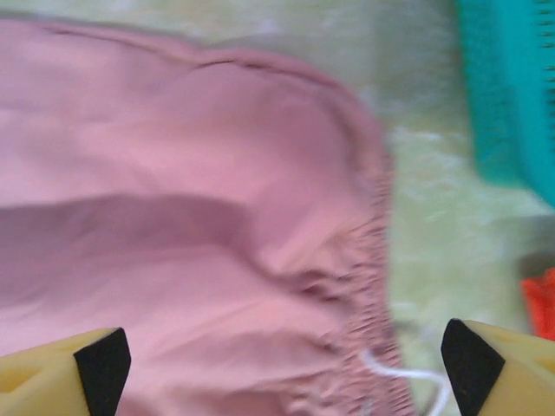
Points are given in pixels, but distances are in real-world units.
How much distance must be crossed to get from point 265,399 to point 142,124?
219 mm

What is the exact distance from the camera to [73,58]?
0.265 meters

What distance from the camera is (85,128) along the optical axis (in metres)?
0.258

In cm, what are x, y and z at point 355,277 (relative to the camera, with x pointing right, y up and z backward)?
(5.3, -4.9, -23.8)

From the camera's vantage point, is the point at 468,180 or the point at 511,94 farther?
the point at 468,180

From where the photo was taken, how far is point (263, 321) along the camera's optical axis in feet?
0.775

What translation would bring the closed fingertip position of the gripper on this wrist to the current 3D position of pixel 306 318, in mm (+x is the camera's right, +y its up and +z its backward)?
(17, -40, -142)

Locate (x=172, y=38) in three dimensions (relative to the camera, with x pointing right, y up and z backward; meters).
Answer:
(-0.085, 0.134, -0.264)

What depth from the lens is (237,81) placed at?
0.258 meters

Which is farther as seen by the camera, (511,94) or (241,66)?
(241,66)

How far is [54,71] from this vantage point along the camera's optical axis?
26.5cm

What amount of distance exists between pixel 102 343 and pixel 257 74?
22.4 cm

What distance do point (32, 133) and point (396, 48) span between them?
0.289 m

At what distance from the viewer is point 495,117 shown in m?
0.185

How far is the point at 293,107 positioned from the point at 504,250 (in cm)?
18.3

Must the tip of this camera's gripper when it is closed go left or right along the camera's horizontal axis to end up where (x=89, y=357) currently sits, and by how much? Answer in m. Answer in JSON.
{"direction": "left", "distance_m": 0.045}

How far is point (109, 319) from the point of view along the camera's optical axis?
23.9 centimetres

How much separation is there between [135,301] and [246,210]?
0.337ft

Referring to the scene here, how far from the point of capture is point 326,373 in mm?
231

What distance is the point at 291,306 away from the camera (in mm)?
237

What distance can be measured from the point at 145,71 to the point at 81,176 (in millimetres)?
95

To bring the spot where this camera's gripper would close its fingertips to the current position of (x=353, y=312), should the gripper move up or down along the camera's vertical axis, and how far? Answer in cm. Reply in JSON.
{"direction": "down", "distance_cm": 3.6}

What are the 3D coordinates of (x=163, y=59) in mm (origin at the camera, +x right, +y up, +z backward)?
(-91, 117, -263)

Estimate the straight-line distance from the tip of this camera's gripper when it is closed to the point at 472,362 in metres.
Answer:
0.046
